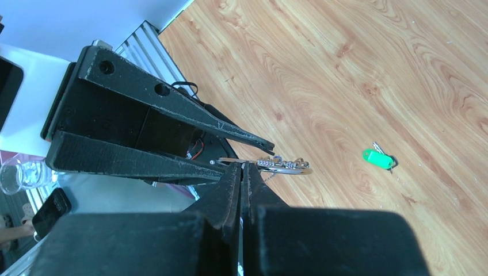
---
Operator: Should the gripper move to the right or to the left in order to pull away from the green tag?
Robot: left
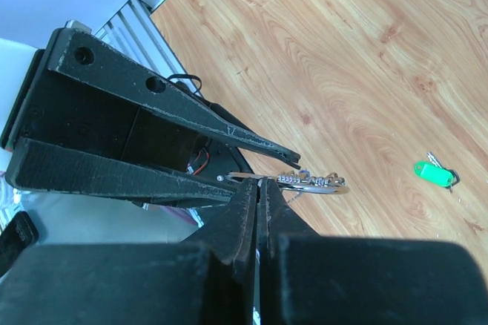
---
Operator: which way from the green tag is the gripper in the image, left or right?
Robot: left
